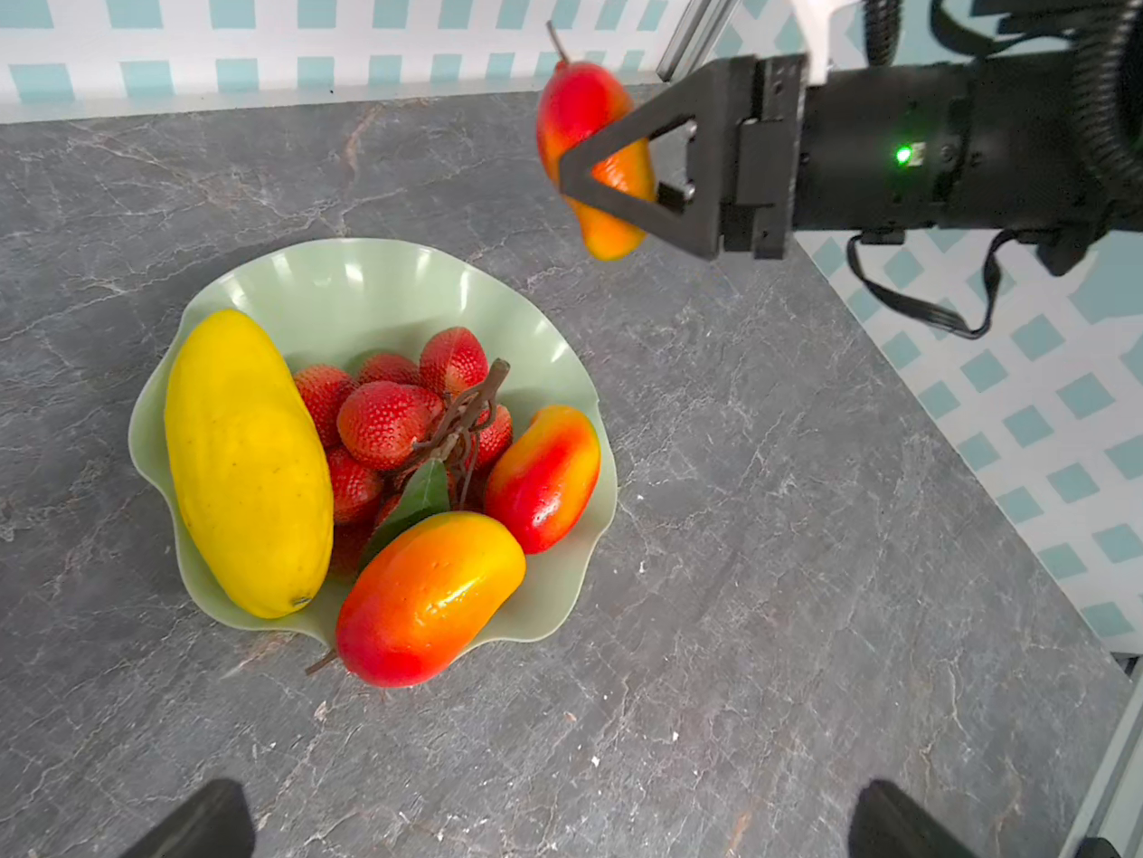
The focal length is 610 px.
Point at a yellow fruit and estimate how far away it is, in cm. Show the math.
Pixel: (250, 470)
Endpoints: (192, 333), (301, 605)
Apparent span = √((301 - 192)² + (605 - 333)²) = 293 px
Actual span ≈ 11.5 cm
Depth = focal length · actual span / apparent span = 610 · 11.5 / 293 = 23.9 cm
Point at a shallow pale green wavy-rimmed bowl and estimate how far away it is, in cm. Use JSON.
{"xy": [340, 296], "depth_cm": 34.0}
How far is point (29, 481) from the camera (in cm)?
28.6
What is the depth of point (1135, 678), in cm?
53.6
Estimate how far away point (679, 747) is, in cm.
35.3
